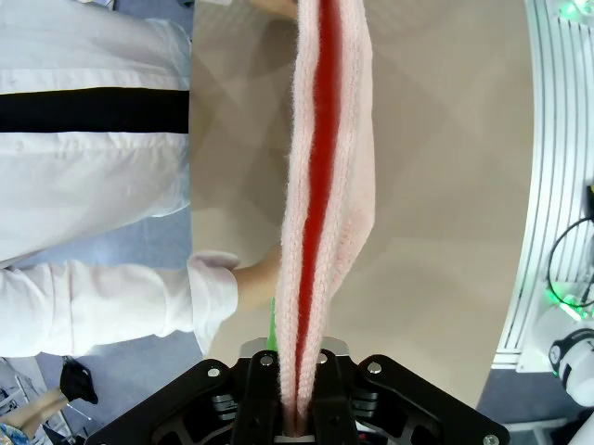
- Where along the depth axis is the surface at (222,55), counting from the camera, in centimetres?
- Approx. 53.6 centimetres.
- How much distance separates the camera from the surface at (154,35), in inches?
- Approx. 18.9 inches.
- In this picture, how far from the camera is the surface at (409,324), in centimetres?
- Approx. 55.7 centimetres.
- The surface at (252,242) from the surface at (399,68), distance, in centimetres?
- Approx. 38.6 centimetres.
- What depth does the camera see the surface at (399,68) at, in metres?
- Approx. 0.470 metres.
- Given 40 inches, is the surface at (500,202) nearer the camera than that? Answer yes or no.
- Yes.
